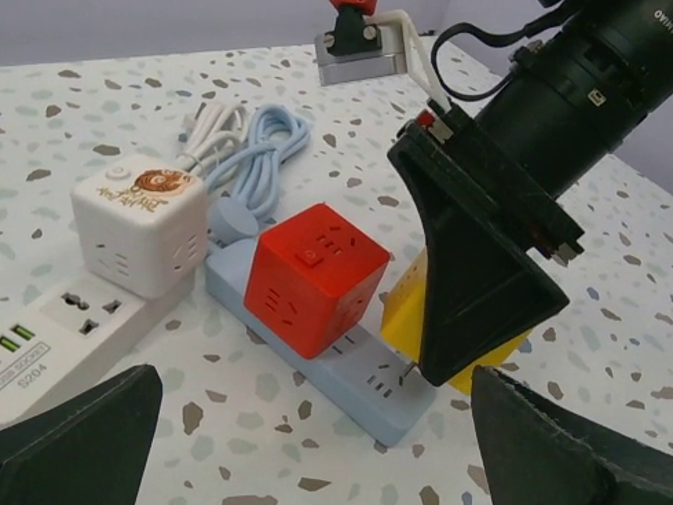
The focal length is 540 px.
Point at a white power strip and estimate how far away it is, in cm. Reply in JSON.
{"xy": [69, 337], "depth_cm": 29.0}
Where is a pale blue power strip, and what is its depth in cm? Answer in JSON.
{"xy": [357, 372], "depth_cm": 33.0}
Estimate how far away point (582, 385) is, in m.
0.411
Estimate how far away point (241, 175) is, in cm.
44.7
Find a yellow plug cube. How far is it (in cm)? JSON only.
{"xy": [403, 307], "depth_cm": 26.8}
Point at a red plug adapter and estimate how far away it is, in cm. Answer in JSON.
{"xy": [317, 269], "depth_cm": 29.5}
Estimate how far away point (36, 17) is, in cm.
52.0
